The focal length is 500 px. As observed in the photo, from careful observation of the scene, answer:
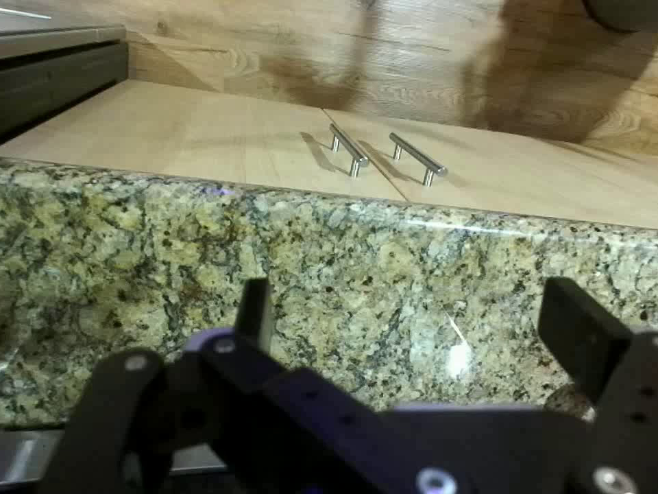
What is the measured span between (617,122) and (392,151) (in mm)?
934

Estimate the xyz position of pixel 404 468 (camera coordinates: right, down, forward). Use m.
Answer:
(0.011, 0.031, 0.071)

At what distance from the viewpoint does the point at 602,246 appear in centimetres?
44.0

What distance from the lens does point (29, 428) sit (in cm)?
40.8

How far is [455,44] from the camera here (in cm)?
122.3

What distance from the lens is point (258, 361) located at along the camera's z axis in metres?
0.108

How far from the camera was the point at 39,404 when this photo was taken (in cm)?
40.4

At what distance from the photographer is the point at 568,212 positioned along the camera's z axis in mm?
567

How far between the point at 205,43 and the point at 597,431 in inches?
46.55

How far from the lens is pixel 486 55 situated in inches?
49.04

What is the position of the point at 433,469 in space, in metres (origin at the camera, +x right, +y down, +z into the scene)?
(0.015, 0.031, 0.071)

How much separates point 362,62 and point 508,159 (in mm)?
487

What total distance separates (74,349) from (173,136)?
321mm

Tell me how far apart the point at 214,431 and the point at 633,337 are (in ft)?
0.342

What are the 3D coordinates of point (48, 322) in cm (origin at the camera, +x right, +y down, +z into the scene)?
(-21.3, 5.7, 37.6)

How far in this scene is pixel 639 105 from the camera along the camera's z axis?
4.493 ft

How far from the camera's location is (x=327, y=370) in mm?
443

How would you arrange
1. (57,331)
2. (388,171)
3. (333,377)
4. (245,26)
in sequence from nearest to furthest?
(57,331) < (333,377) < (388,171) < (245,26)

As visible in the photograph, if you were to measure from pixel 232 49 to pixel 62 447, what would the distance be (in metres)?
1.164

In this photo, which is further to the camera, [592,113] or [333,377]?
[592,113]

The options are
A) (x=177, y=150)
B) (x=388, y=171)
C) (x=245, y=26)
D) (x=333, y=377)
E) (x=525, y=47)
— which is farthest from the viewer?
(x=525, y=47)

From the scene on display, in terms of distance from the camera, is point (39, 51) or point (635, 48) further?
point (635, 48)

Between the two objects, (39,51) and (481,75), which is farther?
(481,75)
